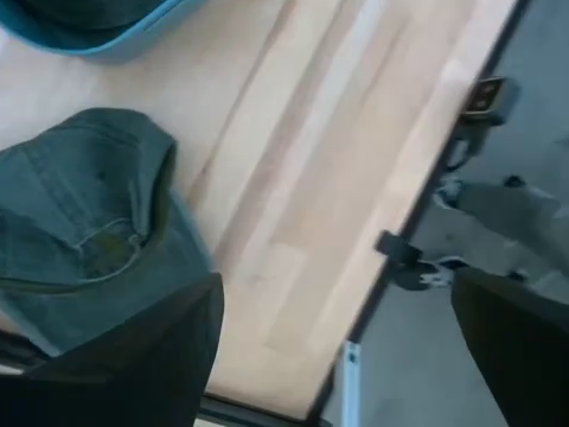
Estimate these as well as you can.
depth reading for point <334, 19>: 39.9 centimeters.
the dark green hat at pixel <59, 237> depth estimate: 33.0 centimeters.
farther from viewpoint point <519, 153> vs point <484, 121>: Point <519, 153>.
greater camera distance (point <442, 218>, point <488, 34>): Point <442, 218>.
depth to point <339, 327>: 45.9 centimeters.
